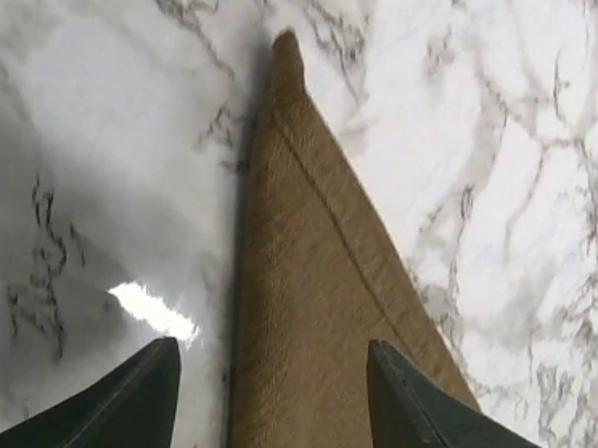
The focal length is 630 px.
The napkin near [304, 301] appears at a camera distance of 18.4 centimetres.
In this image, the depth of the spot at [253, 195] is roughly 16.3 centimetres.
In the comparison between the spot at [333, 402] and the spot at [542, 268], the closer to the camera is the spot at [333, 402].
From the viewpoint of this photo, the spot at [497, 10] is 22.6 centimetres away.
Measured from the camera, the farther of the spot at [518, 23] and the spot at [323, 235] is the spot at [518, 23].
The spot at [585, 77] has a depth from the camera of 28.6 centimetres.
